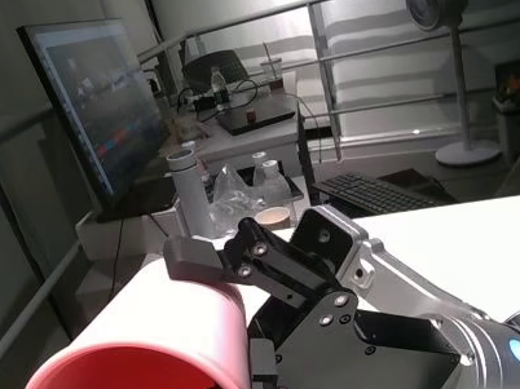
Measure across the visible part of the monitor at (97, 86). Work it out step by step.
Real size: about 36.4 cm
Endpoints: (68, 23), (139, 174)
Size in the image = sqrt((139 - 68)^2 + (174 - 23)^2) = 167 px
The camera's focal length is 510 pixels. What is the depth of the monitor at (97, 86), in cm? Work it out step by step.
Depth = focal length * real size / size in the image = 510 * 36.4 / 167 = 111.2 cm
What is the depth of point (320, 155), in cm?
322.1
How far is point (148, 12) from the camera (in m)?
3.07
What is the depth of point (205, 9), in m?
2.99
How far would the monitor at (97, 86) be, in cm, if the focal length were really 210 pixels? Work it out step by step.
Depth = focal length * real size / size in the image = 210 * 36.4 / 167 = 45.8 cm
